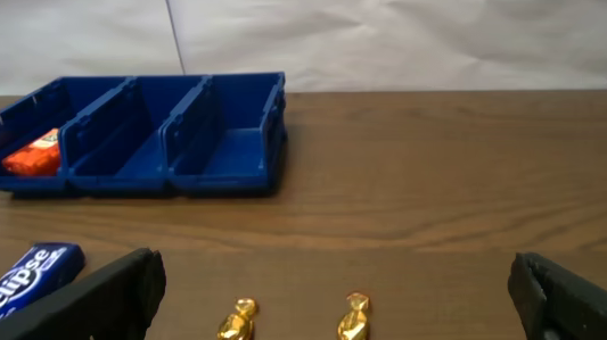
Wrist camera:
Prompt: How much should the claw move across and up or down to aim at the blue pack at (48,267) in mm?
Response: 225 mm to the left and 146 mm down, then it's aligned.

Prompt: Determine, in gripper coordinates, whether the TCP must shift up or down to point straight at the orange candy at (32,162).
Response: In the gripper's frame, pointing straight at the orange candy at (32,162) requires the gripper to move down.

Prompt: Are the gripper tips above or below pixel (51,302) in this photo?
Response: In the photo, the gripper tips are above pixel (51,302).

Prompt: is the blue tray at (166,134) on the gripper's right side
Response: No.

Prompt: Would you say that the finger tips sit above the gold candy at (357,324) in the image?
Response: Yes.

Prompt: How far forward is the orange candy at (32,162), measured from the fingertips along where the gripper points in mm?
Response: 247 mm forward.

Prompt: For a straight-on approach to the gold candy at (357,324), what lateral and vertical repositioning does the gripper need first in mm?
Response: Needs 9 mm to the right and 163 mm down to point at the gold candy at (357,324).

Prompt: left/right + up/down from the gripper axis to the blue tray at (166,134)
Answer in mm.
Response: In the gripper's frame, pointing the fingers straight at the blue tray at (166,134) calls for a shift of 173 mm to the left and 93 mm down.

